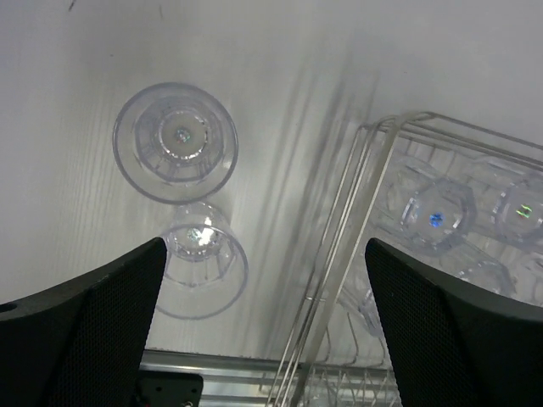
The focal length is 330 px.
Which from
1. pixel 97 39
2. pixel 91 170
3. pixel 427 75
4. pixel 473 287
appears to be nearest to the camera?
pixel 473 287

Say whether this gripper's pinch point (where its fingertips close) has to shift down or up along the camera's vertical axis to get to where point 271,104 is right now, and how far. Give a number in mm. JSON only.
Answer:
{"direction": "up", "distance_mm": 113}

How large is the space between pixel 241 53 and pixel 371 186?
0.539ft

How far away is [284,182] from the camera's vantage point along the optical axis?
0.340 m

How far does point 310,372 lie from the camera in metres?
0.422

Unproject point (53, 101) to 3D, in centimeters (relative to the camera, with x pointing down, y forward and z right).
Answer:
(-8.8, 27.9, -18.5)

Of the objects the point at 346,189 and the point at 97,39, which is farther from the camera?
the point at 346,189

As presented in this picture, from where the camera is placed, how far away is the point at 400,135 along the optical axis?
33.8cm

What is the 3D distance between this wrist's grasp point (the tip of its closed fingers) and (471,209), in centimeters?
18.6

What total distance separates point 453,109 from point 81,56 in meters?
0.361

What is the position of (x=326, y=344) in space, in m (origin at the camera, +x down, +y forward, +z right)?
(0.174, 0.415, 0.067)

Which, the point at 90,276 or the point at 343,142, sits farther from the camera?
the point at 343,142

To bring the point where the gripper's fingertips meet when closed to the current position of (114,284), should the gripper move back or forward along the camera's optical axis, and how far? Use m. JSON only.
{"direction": "back", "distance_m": 0.050}

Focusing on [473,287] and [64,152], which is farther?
[64,152]

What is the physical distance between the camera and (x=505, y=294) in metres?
0.296

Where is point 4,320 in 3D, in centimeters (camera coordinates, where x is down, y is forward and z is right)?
(2.2, 6.1, -5.0)

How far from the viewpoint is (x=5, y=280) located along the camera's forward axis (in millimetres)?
316

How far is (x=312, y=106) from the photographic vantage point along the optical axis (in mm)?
322

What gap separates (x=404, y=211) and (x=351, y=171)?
0.107 meters

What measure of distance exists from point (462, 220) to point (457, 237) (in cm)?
1.5

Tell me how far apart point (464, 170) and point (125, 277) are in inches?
14.50

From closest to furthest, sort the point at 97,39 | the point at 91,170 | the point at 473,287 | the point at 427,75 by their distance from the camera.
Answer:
the point at 473,287
the point at 97,39
the point at 91,170
the point at 427,75

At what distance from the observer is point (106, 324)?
3.75 inches

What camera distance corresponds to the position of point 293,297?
1.256 ft

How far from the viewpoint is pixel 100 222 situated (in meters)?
0.316

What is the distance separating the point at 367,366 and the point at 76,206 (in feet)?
1.308

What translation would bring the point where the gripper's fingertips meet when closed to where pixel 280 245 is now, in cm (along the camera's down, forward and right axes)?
(2.5, 21.1, 1.2)
